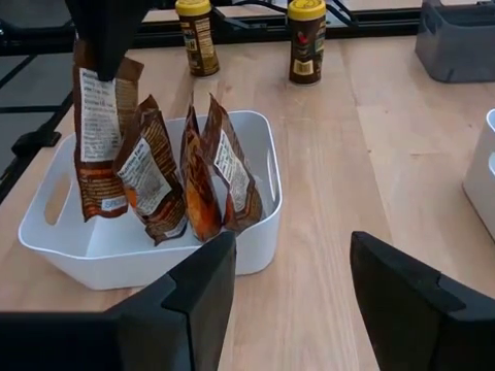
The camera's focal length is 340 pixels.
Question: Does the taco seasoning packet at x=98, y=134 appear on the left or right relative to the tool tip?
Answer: left

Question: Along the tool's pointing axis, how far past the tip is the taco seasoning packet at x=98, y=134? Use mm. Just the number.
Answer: 137

